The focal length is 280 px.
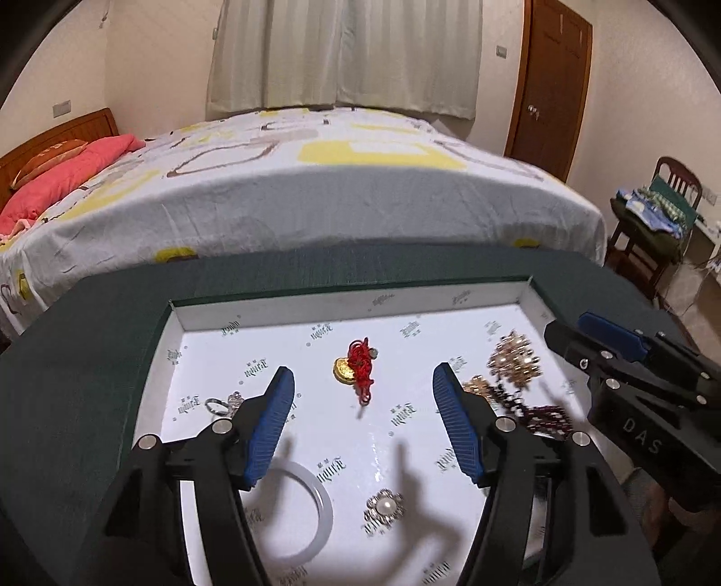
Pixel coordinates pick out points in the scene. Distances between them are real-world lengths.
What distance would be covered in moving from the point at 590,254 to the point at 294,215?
615 mm

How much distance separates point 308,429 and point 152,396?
4.45 inches

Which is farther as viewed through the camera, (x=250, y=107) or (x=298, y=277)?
(x=250, y=107)

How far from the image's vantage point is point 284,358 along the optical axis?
19.5 cm

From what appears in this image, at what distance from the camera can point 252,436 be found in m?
0.070

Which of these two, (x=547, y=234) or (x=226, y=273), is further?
(x=547, y=234)

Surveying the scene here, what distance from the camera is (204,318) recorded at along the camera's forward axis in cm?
20.0

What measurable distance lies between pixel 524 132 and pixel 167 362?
231.4 cm

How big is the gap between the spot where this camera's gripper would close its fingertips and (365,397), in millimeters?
53

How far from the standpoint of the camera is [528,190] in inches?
14.47

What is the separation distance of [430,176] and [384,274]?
16.3cm

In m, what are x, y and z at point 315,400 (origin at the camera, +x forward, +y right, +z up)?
(0.173, -0.032, -0.065)

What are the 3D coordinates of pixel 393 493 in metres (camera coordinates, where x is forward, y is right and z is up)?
(0.130, 0.017, -0.110)

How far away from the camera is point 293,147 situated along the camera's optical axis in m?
0.442

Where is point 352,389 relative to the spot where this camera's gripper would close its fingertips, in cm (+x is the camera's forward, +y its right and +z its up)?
(5.1, -0.8, -2.5)

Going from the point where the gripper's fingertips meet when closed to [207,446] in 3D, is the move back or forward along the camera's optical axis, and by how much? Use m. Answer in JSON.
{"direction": "back", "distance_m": 0.069}

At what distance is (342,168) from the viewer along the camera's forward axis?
0.331m

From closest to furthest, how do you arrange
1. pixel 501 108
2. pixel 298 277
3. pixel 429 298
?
pixel 429 298, pixel 298 277, pixel 501 108

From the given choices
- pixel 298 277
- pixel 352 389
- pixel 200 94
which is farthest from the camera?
pixel 200 94

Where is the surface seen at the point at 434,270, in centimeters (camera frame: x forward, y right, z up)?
(31.7, 8.3, 3.7)

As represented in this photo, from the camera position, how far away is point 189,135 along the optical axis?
0.827 m

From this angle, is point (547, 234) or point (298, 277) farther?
point (547, 234)

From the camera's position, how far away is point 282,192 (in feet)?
1.080

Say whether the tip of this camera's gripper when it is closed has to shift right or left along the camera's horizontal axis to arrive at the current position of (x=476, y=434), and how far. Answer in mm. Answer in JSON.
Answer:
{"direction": "right", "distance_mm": 33}

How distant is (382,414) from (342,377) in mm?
37

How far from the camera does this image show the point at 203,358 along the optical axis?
7.39 inches

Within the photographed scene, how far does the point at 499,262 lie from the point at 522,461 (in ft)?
1.120
